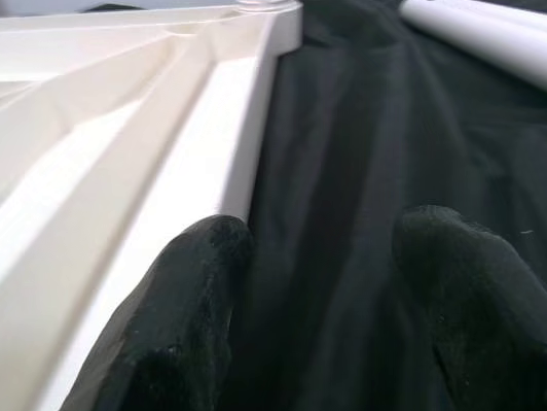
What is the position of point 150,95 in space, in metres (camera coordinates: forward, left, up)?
(0.222, 0.066, 0.059)

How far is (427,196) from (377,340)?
0.258 feet

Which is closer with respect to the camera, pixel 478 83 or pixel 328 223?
pixel 328 223

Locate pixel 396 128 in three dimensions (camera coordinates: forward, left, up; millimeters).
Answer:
(221, -67, 42)

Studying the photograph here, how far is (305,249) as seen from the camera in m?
0.162

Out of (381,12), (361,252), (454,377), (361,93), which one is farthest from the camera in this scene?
(381,12)

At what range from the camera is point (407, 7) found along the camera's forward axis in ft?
1.217

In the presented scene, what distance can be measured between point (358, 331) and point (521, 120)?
174mm

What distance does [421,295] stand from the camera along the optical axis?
0.087 metres

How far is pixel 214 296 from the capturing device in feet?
0.233

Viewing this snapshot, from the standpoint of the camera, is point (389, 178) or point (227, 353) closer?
point (227, 353)

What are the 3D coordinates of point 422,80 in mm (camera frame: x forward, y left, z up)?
(269, -99, 83)

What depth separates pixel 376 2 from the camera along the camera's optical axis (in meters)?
0.416

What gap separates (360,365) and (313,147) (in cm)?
13.3

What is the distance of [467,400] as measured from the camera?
0.069 metres

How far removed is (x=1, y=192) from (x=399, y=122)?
20.4 cm

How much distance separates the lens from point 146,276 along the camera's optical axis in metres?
0.070

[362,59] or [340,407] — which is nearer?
[340,407]

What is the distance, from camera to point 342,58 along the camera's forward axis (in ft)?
1.068

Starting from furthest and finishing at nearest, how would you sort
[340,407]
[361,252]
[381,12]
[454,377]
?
[381,12], [361,252], [340,407], [454,377]

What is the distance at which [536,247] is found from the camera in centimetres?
15.0

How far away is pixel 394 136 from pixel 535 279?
0.527 feet
